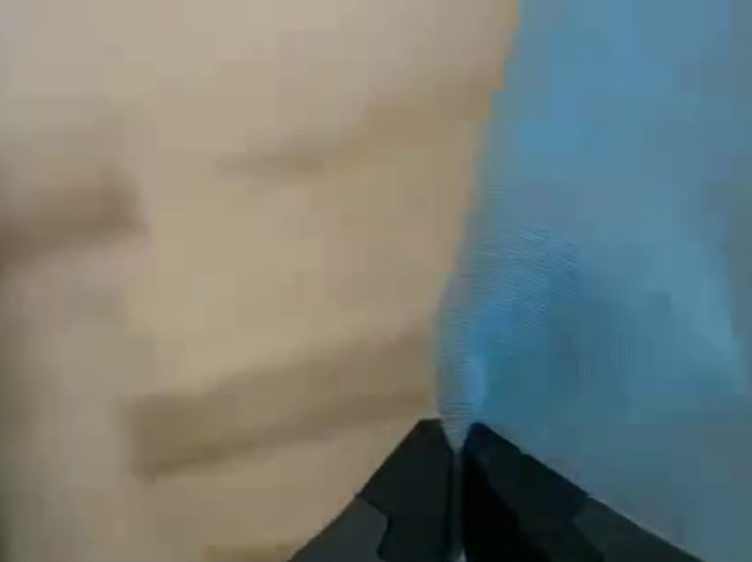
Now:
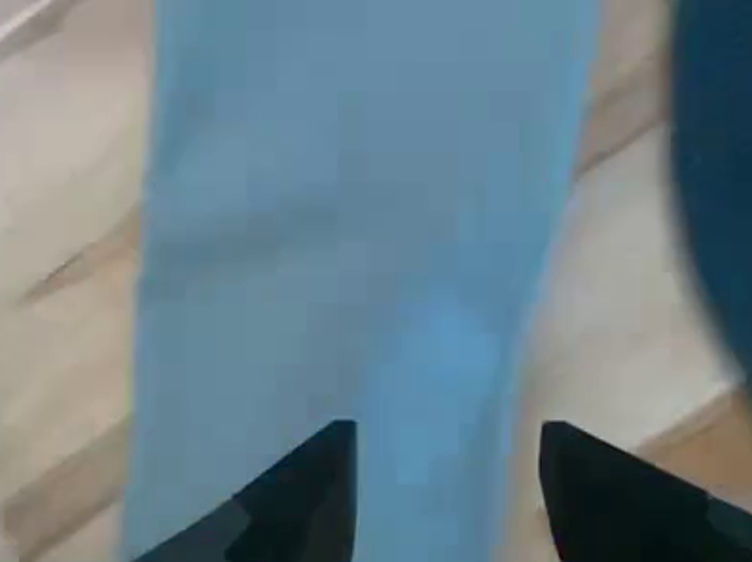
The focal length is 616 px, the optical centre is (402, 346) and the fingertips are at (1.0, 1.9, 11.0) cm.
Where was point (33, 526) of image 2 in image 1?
[168, 444]
